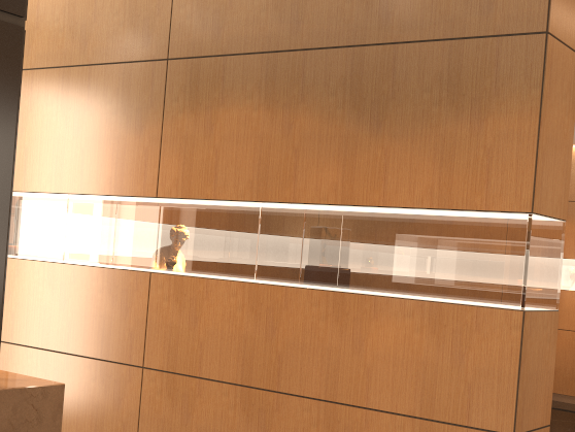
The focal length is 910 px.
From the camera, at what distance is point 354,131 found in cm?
426

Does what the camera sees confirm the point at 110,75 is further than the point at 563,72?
Yes

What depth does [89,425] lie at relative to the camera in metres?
5.17

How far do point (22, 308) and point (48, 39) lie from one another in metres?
1.62

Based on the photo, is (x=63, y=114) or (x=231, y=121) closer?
(x=231, y=121)

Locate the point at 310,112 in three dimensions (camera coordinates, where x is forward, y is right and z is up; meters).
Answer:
(4.43, 0.11, 0.49)

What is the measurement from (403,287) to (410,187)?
17.6 inches

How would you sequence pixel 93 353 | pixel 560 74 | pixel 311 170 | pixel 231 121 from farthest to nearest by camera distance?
1. pixel 93 353
2. pixel 231 121
3. pixel 311 170
4. pixel 560 74

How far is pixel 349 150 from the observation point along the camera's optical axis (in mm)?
4272

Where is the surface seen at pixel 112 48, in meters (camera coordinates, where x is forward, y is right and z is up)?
(5.30, -0.98, 0.94)

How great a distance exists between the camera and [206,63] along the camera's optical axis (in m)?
4.86

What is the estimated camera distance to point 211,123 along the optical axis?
4.80m

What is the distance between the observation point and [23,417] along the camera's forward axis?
2720 millimetres

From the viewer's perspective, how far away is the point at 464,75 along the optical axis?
155 inches

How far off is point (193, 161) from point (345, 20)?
44.1 inches

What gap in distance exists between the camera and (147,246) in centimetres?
502

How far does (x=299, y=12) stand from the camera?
14.8 feet

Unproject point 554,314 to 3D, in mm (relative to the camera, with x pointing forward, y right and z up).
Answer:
(3956, 1183, -436)

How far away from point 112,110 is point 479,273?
244 cm

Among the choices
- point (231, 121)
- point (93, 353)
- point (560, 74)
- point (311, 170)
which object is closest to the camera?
point (560, 74)

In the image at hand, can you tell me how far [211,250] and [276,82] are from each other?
913 millimetres

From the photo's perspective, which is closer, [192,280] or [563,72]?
[563,72]

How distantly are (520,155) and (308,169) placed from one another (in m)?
1.08
